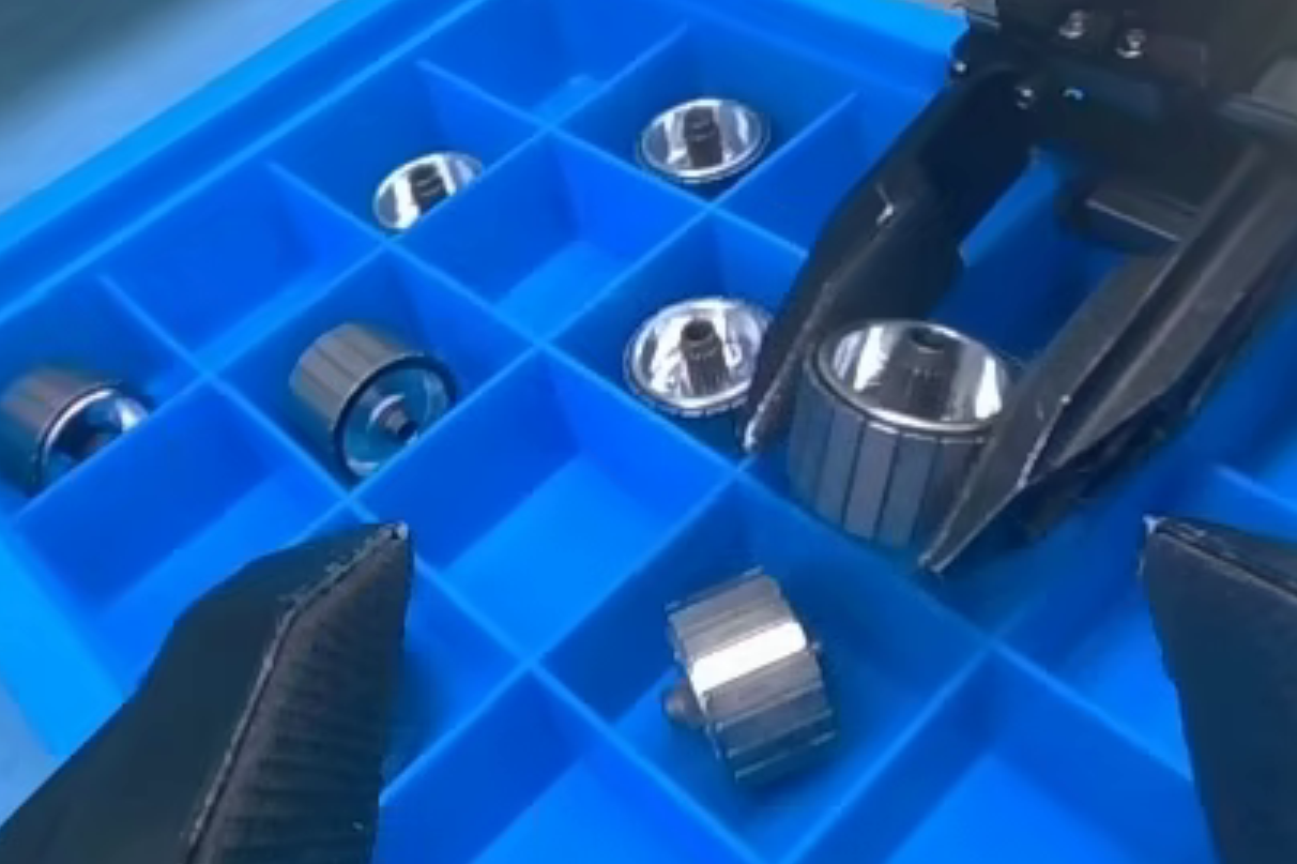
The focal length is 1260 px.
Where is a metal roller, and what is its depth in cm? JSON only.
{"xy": [897, 412], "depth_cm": 18.8}
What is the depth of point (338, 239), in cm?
30.6
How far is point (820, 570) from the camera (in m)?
0.224
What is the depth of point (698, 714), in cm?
21.3
